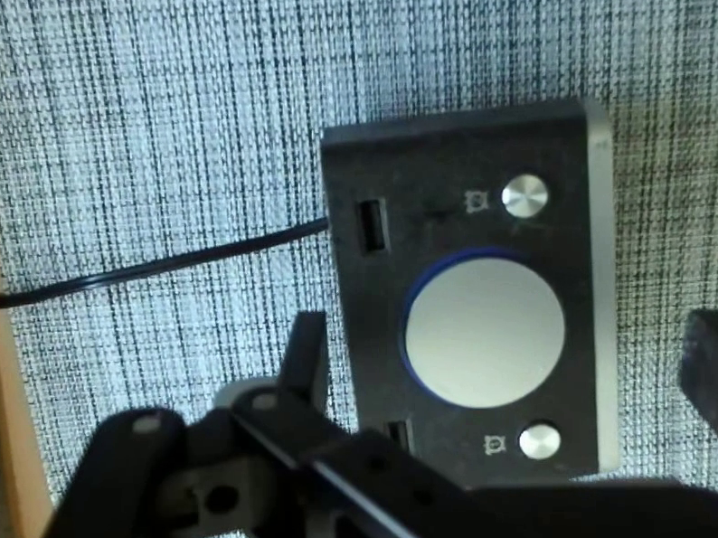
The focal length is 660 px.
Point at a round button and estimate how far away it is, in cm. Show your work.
Pixel: (485, 317)
Edges: (404, 332), (564, 332)
Apparent size = 564 - 404 = 160 px
True size ≈ 3.8 cm
Distance from the camera = focal length × true size / apparent size = 660 × 3.8 / 160 = 15.7 cm
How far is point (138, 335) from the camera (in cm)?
22.6
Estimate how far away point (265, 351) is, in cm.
22.9
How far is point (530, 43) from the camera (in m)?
0.204
